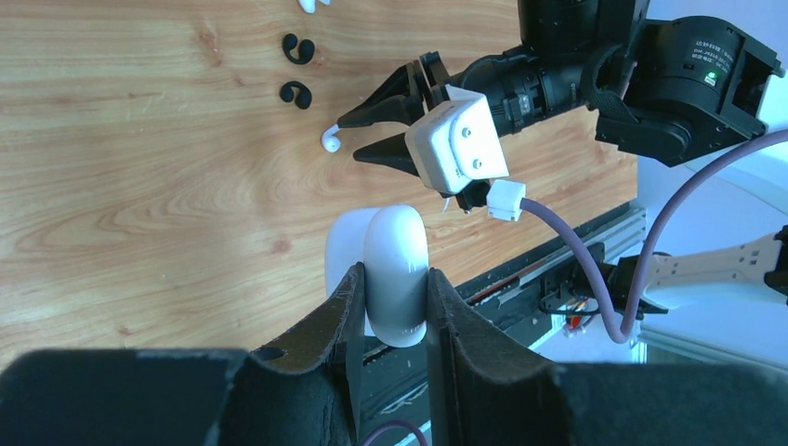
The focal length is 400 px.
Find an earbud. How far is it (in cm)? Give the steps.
Pixel: (291, 41)
Opposite edges: (282, 44), (312, 55)
Size in pixels = √((312 - 282)² + (55 - 44)²) = 32 px
True size ≈ 2.6 cm
Depth = focal length · true size / size in pixels = 400 · 2.6 / 32 = 32.5 cm
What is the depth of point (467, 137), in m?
0.216
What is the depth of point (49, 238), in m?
0.259
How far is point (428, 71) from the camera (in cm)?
29.5
